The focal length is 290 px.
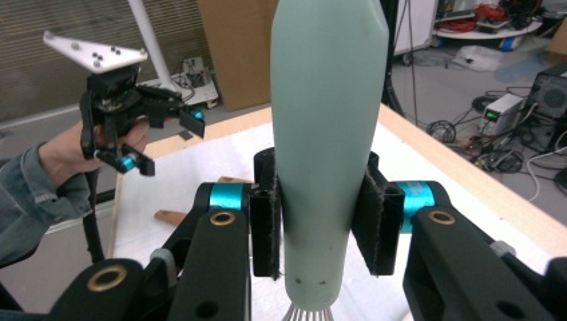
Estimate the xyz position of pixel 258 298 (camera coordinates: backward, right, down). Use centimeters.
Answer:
(-33.7, -2.9, 16.1)

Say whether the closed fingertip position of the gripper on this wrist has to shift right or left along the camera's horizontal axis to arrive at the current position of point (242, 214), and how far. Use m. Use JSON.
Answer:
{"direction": "left", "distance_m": 0.019}

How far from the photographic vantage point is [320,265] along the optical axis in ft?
0.33

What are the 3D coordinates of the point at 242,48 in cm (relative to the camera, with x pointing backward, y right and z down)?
(-184.0, -25.8, -70.9)

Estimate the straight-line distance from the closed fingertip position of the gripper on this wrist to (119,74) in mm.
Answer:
311

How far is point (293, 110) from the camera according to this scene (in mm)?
72

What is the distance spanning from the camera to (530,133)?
1378 millimetres

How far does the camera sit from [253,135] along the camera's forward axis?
0.61 metres

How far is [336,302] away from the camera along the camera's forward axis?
1.053ft

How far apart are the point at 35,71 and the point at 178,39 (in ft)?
3.57

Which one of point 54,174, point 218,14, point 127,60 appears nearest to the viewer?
point 127,60

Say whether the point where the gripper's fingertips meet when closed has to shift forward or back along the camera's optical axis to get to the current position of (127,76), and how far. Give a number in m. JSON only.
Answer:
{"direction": "forward", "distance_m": 0.221}

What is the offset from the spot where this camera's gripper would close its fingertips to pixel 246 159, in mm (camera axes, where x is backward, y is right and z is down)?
(-437, -78, -10)

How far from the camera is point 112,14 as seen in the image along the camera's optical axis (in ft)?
7.28

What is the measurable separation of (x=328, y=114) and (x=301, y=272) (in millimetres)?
63

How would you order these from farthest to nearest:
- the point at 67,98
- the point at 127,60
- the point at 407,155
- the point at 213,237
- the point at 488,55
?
the point at 67,98 > the point at 488,55 > the point at 407,155 > the point at 127,60 > the point at 213,237

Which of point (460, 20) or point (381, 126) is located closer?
point (381, 126)

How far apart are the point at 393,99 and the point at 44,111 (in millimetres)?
2667

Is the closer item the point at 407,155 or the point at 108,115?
the point at 108,115

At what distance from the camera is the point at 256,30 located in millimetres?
1791

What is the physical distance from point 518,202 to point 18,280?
1686 mm

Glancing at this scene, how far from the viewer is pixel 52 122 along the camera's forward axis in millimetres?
2246

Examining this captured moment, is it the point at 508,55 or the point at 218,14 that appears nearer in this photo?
the point at 218,14

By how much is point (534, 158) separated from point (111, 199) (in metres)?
2.06

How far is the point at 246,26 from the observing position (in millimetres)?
1763

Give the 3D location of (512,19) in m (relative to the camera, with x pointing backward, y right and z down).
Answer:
(-2.340, 1.862, -1.146)

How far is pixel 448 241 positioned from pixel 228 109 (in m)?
2.06
